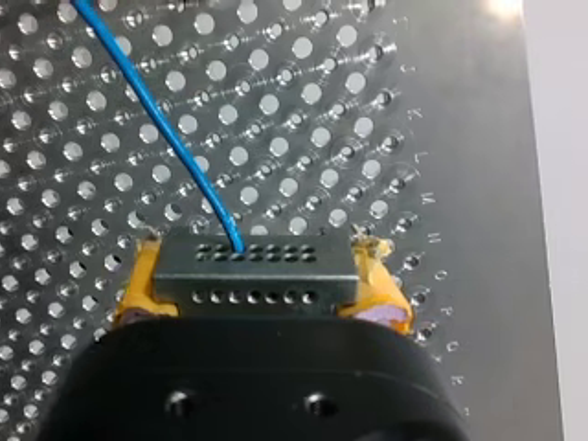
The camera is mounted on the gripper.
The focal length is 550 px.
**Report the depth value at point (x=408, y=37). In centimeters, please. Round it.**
That's 27 cm.

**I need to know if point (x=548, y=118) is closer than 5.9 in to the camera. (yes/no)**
no

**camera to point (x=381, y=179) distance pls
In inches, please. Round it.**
Estimated at 12 in.

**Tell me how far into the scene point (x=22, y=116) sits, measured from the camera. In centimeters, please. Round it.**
Maybe 27 cm.

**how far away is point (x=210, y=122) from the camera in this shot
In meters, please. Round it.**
About 0.27 m.

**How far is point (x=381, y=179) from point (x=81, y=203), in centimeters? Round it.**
Just about 16 cm.

